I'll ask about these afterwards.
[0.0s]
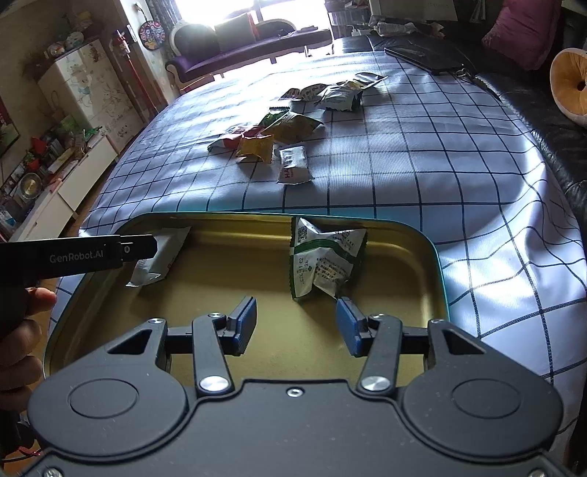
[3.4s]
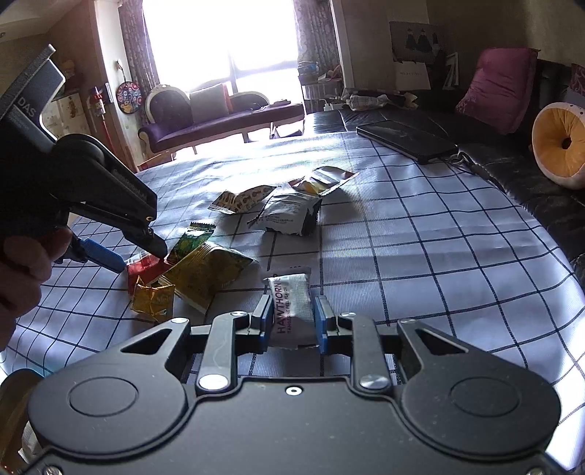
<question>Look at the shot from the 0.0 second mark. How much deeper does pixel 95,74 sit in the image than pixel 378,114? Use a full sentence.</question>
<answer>How much farther pixel 95,74 is than pixel 378,114 from the camera: 1445 mm.</answer>
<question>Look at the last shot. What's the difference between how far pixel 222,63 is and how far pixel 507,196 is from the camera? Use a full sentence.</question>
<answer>Relative to pixel 507,196, pixel 222,63 is further back by 2265 mm.</answer>
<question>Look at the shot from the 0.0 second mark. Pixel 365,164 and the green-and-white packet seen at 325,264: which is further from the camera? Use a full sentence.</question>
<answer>Ranking pixel 365,164 and the green-and-white packet seen at 325,264 by depth, the farther comes out as pixel 365,164.</answer>
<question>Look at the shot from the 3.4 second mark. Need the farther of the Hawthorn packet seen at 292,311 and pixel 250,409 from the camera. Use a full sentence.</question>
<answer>For the Hawthorn packet seen at 292,311 versus pixel 250,409, the deeper object is the Hawthorn packet seen at 292,311.</answer>
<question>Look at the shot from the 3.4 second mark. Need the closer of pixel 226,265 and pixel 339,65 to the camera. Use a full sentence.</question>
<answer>Of pixel 226,265 and pixel 339,65, the camera is closer to pixel 226,265.</answer>
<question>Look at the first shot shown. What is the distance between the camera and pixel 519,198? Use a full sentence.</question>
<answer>The image puts pixel 519,198 at a depth of 188 mm.</answer>
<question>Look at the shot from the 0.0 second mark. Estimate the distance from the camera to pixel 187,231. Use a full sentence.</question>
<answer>The camera's distance to pixel 187,231 comes out to 261 mm.</answer>
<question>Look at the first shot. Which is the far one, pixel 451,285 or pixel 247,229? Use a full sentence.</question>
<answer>Out of pixel 451,285 and pixel 247,229, the one further from the camera is pixel 247,229.</answer>
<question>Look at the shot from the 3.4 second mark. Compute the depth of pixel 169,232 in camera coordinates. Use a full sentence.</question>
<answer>Relative to the camera, pixel 169,232 sits at a depth of 283 mm.</answer>
